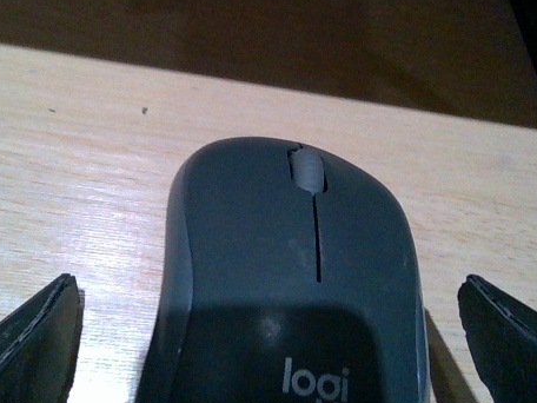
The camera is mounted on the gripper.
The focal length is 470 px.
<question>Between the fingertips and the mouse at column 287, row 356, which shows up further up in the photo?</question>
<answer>the fingertips</answer>
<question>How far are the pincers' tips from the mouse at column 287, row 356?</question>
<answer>2.2 centimeters</answer>
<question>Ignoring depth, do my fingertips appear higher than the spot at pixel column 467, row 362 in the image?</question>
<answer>yes</answer>
